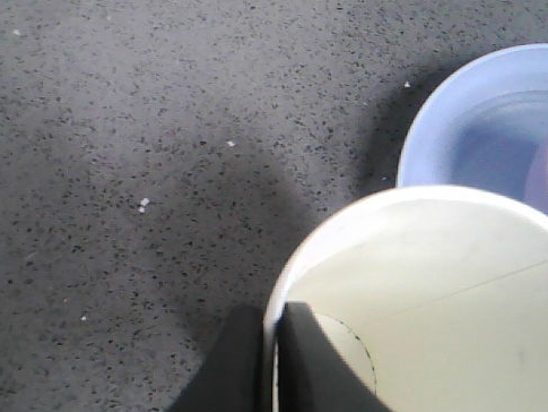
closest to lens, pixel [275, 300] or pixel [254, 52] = Pixel [275, 300].
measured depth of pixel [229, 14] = 318 mm.
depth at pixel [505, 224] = 132 mm.
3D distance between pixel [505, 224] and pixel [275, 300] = 60 mm.
